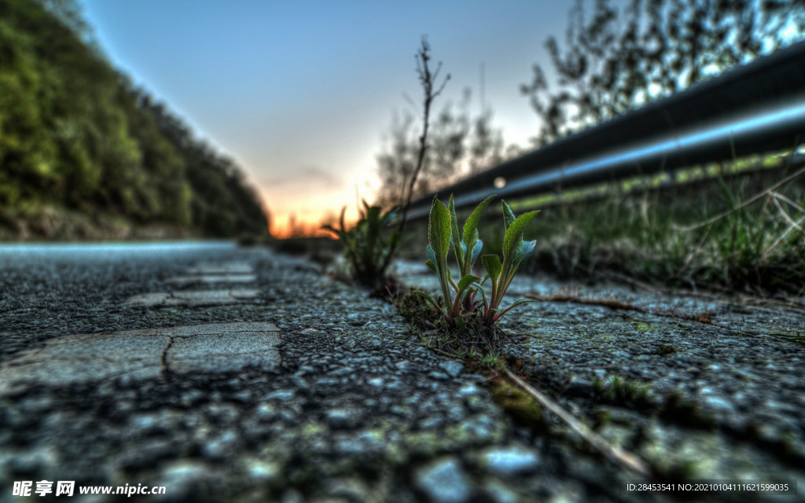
1. Is it the green leaf at (439, 229) or the pebble at (509, 461) that's farther from the camera?
1: the pebble
2: the green leaf
2
2. What's the green leaf at (439, 229)'s width? Answer in centimetres.
1.1 cm
3. In three-dimensional space, how far apart are the green leaf at (439, 229) and the small shrub at (466, 258)?
1: 2.5 cm
2: 5.2 cm
1
4. Jaw opening for the small shrub at (466, 258)?
1: 6.8 cm
2: 12.4 cm
1
5. How wide is the dry twig at (586, 431), for grasping purposes? Answer in centimetres.
0.4 cm
6. I want to know how far the dry twig at (586, 431) is from the camera.
1: 6.7 cm
2: 14.0 cm
2
7. Length of the green leaf at (439, 229) (longest side)?
1: 1.1 cm
2: 3.3 cm
3: 5.7 cm
4: 1.9 cm
2
